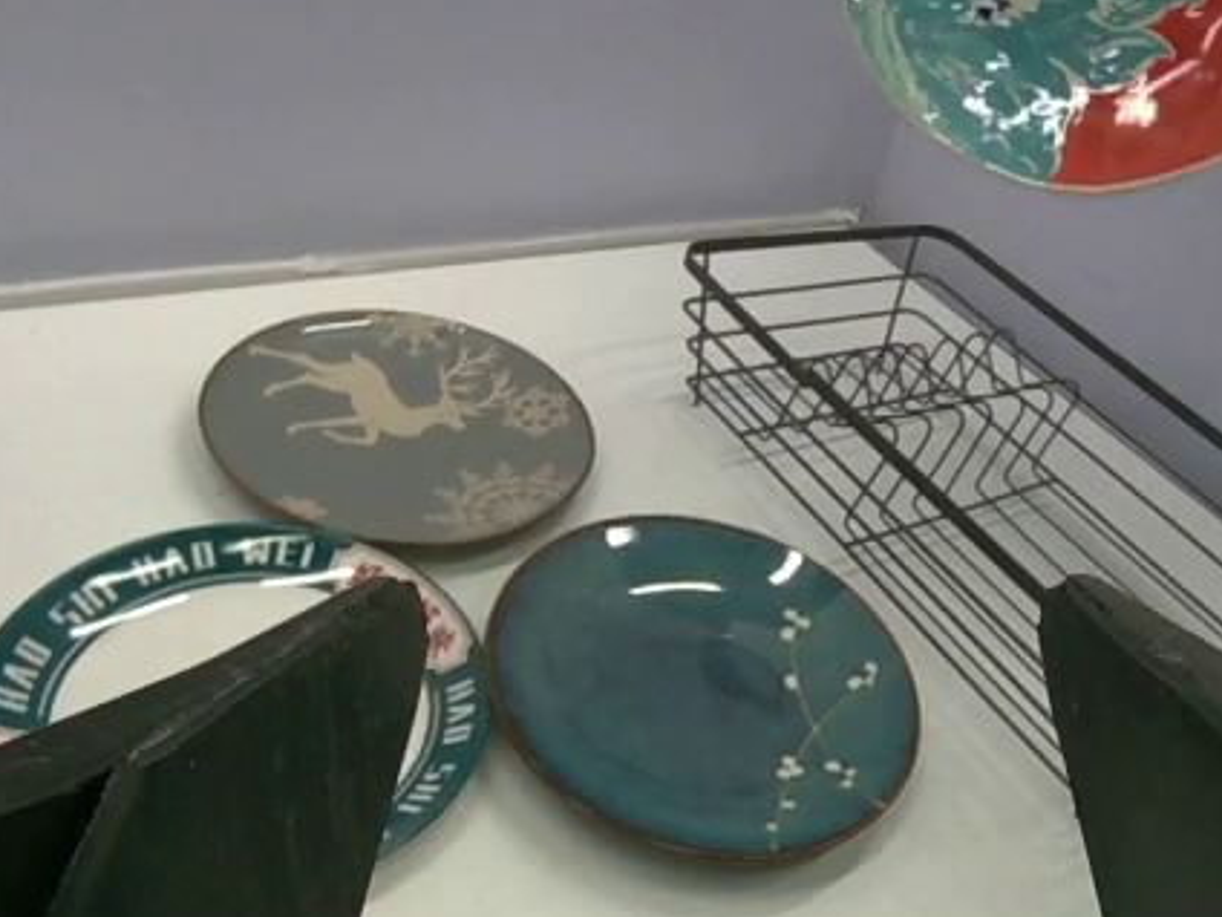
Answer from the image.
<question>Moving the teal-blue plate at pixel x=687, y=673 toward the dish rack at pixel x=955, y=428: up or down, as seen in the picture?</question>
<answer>Up.</answer>
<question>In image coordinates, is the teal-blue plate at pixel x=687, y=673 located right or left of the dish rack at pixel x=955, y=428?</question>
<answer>Left.</answer>
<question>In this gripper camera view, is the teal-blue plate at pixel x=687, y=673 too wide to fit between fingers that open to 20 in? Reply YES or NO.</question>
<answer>NO.</answer>
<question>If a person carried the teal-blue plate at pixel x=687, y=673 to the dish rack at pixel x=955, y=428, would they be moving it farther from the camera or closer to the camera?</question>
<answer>Farther.</answer>
